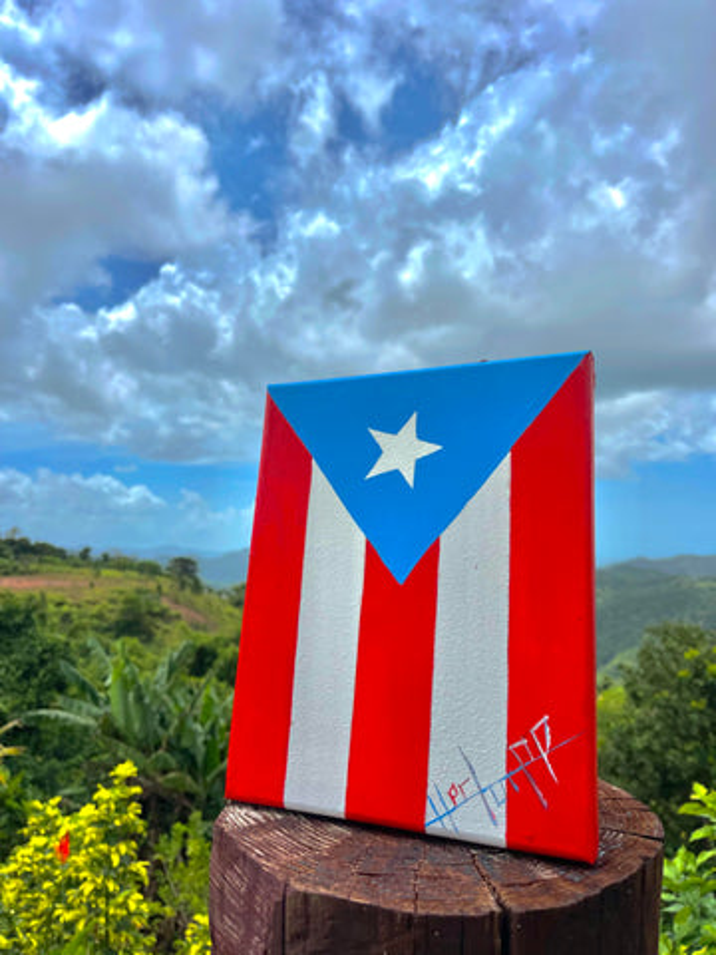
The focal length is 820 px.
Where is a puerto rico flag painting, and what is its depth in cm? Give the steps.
Position in the image: (426, 607)
Opposite edges: (418, 830), (434, 369)
Size in the image = √((434 - 418)² + (830 - 369)²) = 461 px
Actual size ≈ 27.5 cm
Distance from the camera = focal length × actual size / size in the image = 820 × 27.5 / 461 = 48.9 cm
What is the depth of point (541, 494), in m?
0.48
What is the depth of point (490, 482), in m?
0.49
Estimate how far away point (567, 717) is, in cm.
45.7
